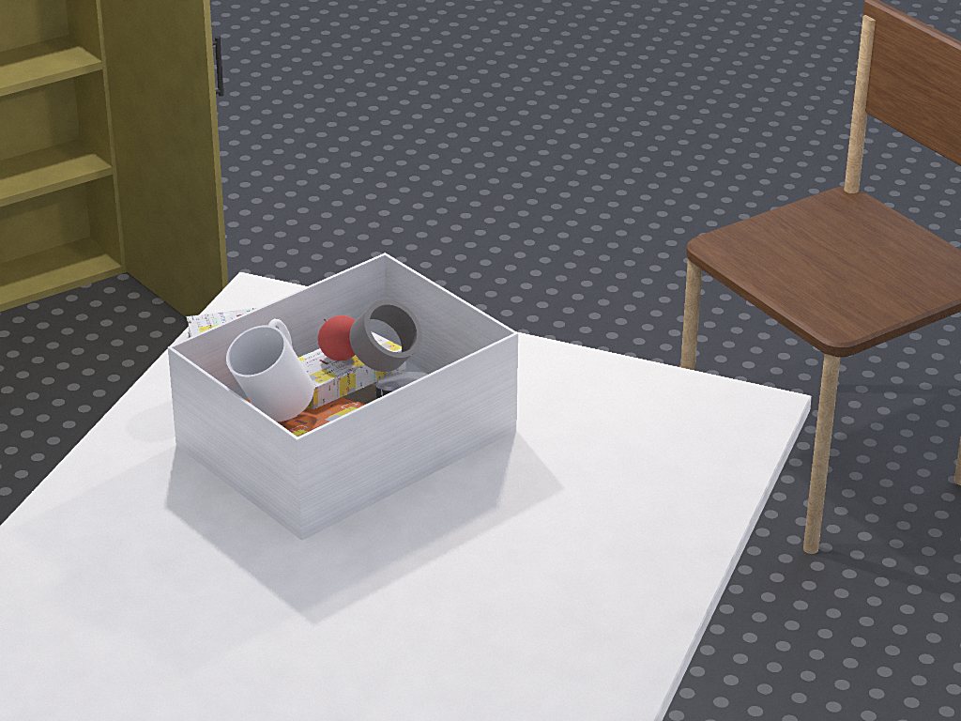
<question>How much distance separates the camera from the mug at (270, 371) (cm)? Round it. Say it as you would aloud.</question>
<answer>three hundred three centimetres</answer>
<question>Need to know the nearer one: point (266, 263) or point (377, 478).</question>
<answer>point (377, 478)</answer>
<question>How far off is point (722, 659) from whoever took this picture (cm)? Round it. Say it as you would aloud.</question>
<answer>three hundred eighty centimetres</answer>
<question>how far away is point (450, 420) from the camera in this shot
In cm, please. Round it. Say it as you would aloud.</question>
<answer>three hundred fifteen centimetres</answer>
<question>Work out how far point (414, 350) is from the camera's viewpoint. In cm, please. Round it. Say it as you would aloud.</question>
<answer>three hundred sixteen centimetres</answer>
